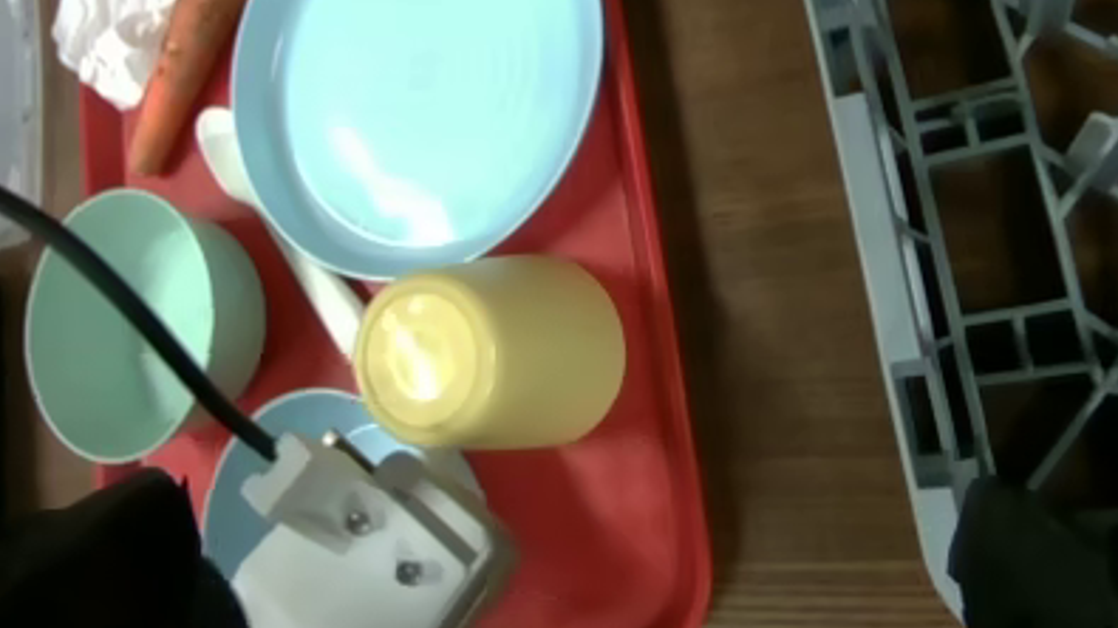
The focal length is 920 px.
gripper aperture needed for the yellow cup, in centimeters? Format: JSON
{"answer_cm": 6.2}
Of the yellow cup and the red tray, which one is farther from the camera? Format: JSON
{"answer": "red tray"}
